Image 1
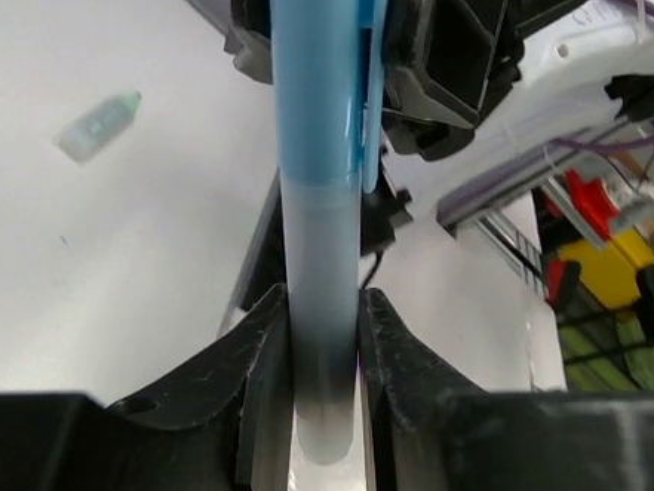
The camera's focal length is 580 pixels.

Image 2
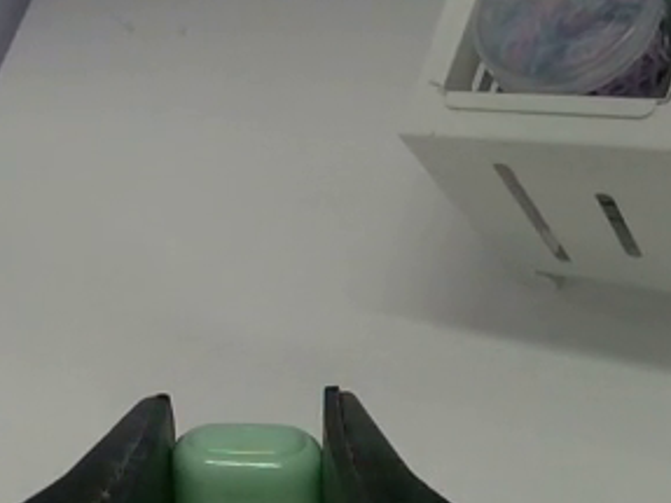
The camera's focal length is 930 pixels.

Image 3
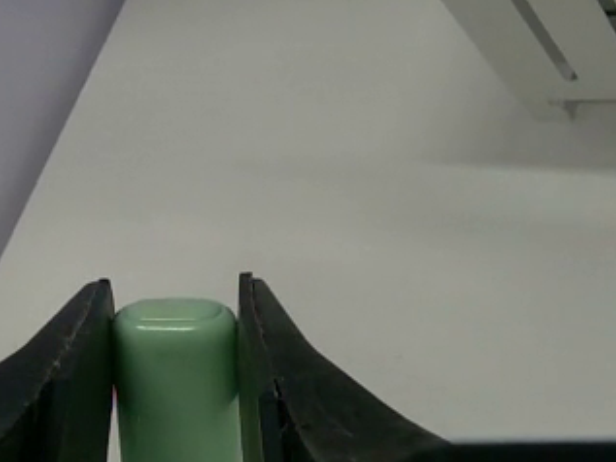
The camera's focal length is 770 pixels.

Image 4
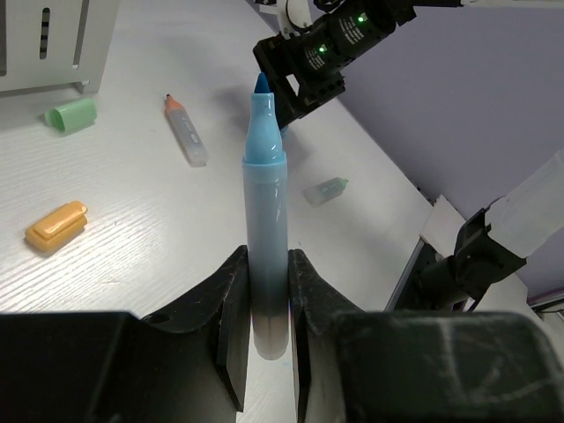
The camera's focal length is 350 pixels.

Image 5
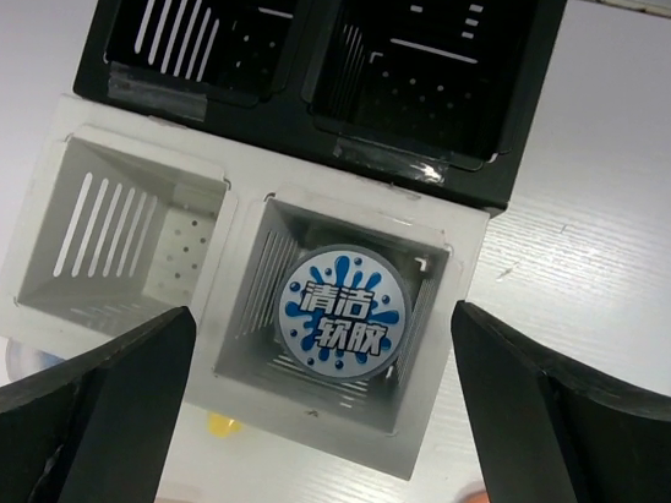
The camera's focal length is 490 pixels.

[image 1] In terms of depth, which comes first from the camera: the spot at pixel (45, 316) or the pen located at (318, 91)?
pen located at (318, 91)
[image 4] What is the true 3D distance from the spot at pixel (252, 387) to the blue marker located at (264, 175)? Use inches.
2.4
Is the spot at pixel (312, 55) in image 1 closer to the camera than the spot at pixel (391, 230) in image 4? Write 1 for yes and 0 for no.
1
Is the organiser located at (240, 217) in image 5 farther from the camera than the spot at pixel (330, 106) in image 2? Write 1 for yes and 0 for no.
0
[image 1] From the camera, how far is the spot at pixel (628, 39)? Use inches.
13.4
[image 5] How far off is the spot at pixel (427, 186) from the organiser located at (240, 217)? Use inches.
2.9
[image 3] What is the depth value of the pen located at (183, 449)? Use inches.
5.5
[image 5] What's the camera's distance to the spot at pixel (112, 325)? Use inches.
8.4
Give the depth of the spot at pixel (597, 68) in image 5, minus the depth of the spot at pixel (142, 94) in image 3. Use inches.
-12.6
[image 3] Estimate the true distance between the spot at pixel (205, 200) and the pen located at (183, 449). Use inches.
15.3
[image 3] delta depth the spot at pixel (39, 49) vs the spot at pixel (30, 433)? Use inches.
24.1
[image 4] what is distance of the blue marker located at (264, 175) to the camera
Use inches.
4.1
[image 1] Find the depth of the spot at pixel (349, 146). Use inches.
4.1
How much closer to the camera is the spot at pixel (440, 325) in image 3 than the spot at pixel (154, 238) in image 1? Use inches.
4.3
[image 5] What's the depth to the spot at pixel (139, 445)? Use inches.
4.3
